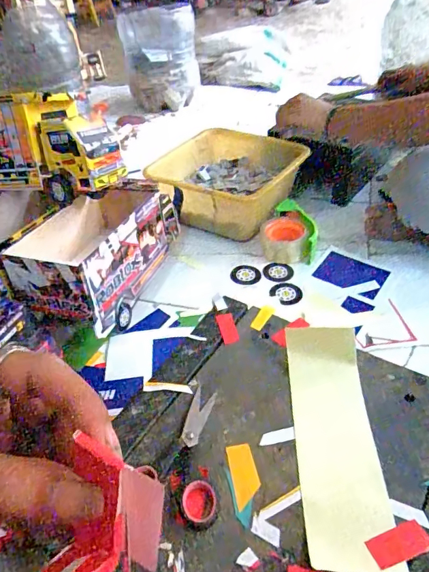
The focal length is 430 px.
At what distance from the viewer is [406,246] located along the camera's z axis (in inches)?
29.58

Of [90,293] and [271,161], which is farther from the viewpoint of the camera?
[271,161]

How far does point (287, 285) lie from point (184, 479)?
0.470 m

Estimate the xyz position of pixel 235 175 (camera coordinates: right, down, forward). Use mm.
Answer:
(43, -230, 893)

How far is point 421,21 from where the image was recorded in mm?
874

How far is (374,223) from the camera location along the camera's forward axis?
0.778 meters

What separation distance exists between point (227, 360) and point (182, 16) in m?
1.036

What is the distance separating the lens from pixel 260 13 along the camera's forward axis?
7.710 feet

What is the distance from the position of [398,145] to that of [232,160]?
324 mm

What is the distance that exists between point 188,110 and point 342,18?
3.958 feet

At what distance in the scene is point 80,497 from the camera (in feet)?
0.521

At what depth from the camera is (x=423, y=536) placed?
283 mm

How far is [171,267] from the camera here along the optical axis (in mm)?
789

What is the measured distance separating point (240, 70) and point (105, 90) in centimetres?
43.9

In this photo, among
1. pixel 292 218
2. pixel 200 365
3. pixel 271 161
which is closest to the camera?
pixel 200 365

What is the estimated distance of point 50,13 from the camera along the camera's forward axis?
95.4 centimetres

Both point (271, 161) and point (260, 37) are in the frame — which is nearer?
point (271, 161)

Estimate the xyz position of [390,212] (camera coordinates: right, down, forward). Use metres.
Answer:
(0.313, -0.130, 0.766)

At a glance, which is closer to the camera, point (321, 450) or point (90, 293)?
point (321, 450)

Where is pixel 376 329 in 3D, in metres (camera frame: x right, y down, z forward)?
(0.248, 0.067, 0.658)

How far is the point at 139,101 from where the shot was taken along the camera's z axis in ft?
4.102

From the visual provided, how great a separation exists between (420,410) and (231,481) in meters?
0.163

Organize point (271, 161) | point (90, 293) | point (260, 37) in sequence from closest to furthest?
point (90, 293) → point (271, 161) → point (260, 37)
